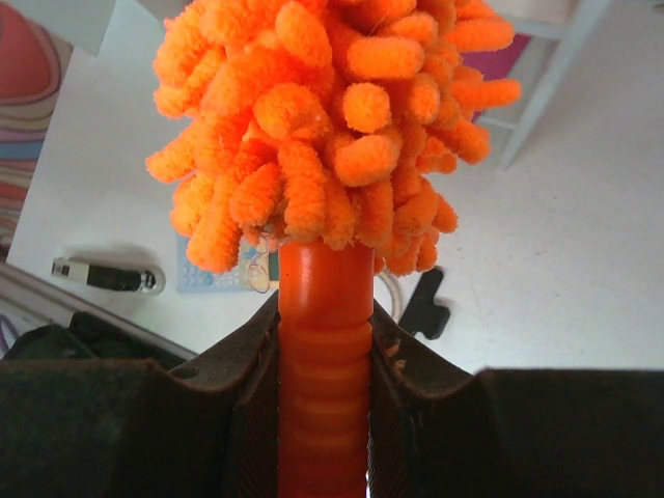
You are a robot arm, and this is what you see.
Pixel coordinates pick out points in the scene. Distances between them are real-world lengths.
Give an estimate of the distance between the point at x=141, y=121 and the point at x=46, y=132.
approximately 0.227 meters
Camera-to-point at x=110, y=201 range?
approximately 0.553 meters
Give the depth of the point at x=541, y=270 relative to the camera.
approximately 0.408 meters
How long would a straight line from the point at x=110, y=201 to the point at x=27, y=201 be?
approximately 0.148 meters
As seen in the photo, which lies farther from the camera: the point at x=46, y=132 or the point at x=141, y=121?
the point at x=46, y=132
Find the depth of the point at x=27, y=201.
approximately 0.592 meters
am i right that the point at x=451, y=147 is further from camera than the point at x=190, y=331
no
